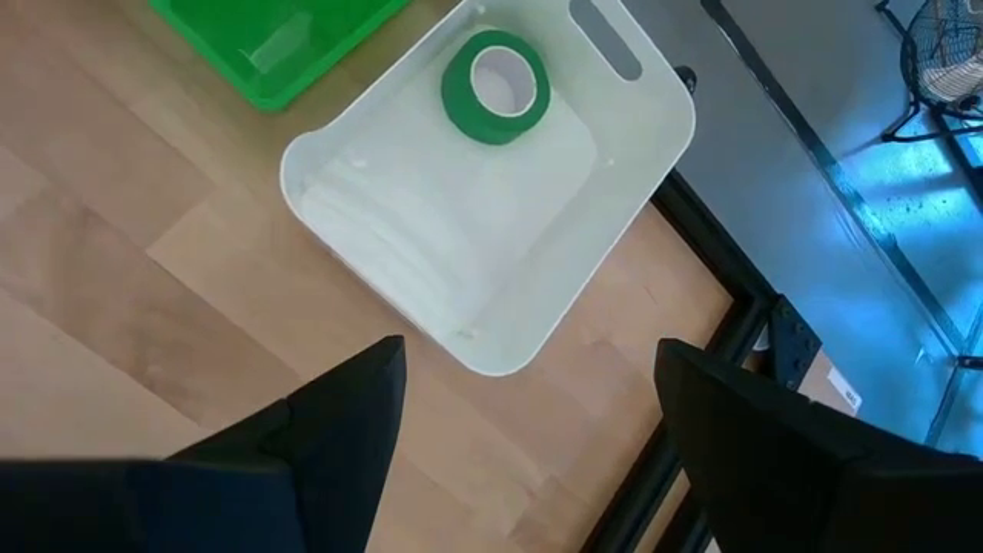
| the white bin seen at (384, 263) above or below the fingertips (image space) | above |
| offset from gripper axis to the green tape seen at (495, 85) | left by 0.7 cm, up by 5.7 cm |
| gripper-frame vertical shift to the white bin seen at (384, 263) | down by 3.8 cm |
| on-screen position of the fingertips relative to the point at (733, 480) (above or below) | above |
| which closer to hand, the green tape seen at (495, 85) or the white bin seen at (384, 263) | the white bin |
